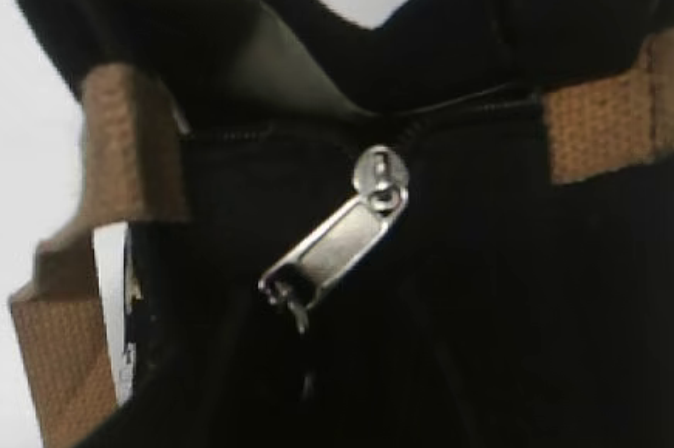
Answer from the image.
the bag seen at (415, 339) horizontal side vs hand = Right
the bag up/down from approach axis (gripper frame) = 1.2 centimetres up
